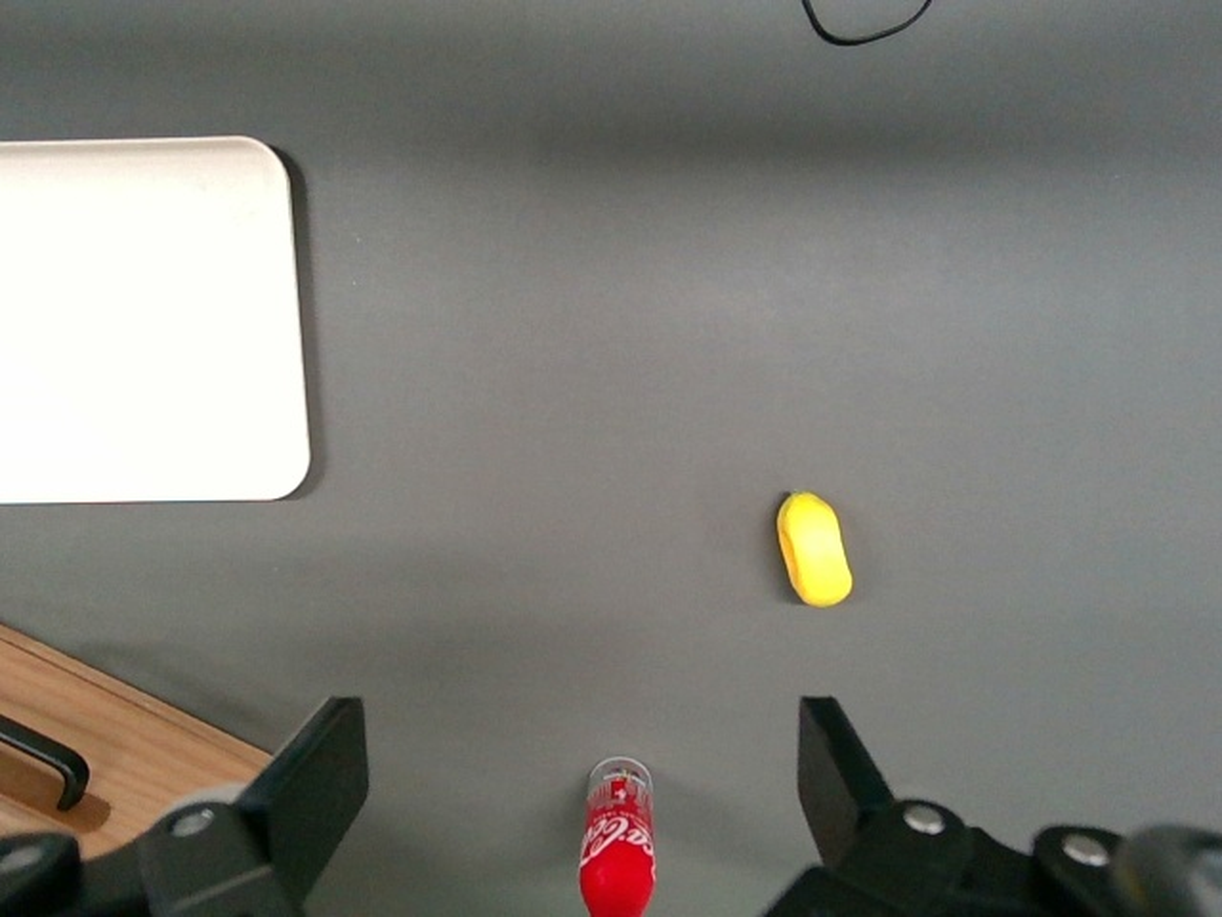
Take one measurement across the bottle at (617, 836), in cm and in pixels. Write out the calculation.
Physical size ≈ 5.0 cm
Opposite edges: (583, 836), (653, 836)
Size in the image = 653 - 583 = 70 px
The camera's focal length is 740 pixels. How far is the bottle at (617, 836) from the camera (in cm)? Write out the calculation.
Distance from the camera = focal length * physical size / size in the image = 740 * 5.0 / 70 = 52.9 cm
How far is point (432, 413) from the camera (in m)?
0.565
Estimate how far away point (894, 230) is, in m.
0.549
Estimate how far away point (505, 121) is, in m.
0.536
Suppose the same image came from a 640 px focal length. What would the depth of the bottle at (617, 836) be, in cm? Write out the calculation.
Distance from the camera = focal length * physical size / size in the image = 640 * 5.0 / 70 = 45.7 cm
